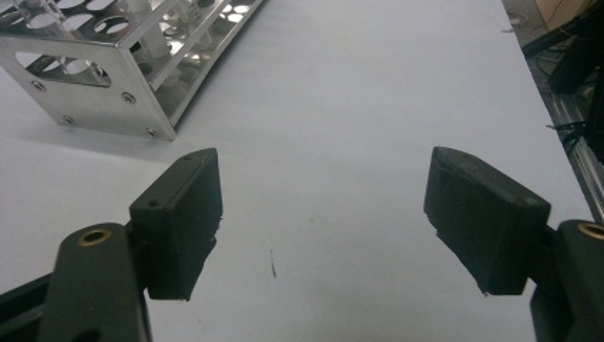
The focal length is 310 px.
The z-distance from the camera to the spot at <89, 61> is 7.3 inches.
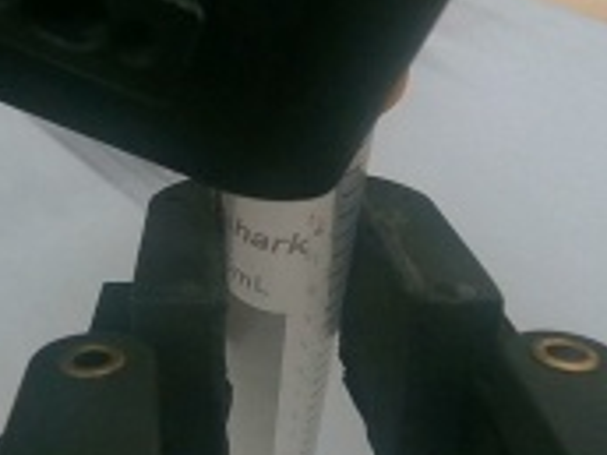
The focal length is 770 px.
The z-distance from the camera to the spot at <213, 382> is 3.0 inches.
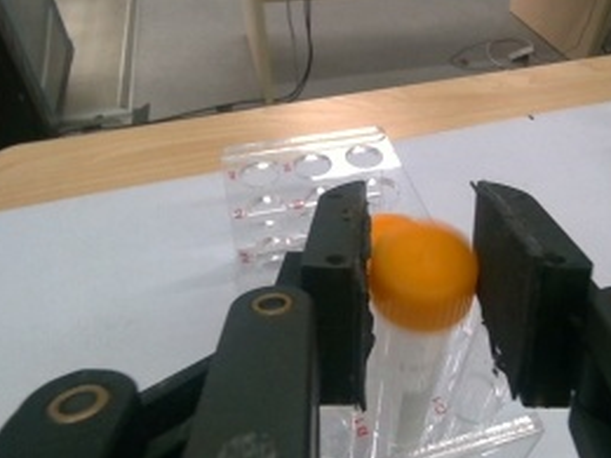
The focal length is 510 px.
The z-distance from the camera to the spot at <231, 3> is 89.8 inches.
